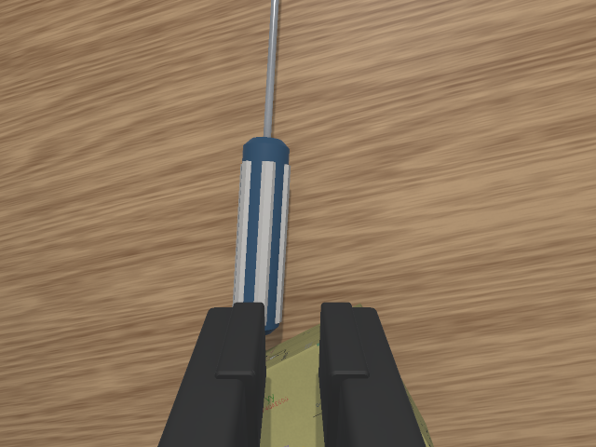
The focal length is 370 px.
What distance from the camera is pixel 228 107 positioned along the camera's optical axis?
0.545 ft

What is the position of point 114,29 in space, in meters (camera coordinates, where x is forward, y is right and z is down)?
(0.175, -0.086, -0.091)

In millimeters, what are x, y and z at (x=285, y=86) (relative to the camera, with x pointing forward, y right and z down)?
(162, -5, -60)

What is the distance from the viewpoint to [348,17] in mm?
158

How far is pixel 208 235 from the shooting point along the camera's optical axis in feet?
0.549

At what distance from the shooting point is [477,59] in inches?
5.92

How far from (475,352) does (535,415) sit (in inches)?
1.27

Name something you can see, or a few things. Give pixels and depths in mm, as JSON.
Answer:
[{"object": "screwdriver", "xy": [264, 209], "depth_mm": 143}]

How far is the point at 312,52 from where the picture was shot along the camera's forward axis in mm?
161

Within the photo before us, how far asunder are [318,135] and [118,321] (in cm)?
12.5

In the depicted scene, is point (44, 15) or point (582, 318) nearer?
point (582, 318)

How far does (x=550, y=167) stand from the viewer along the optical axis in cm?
14.6

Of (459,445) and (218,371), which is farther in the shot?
(459,445)

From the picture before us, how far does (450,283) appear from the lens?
152 mm

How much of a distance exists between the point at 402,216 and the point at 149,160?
0.116 metres

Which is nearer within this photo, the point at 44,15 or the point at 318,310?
the point at 318,310

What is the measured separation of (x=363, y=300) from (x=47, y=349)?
15.2 centimetres

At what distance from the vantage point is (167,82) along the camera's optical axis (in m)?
0.171
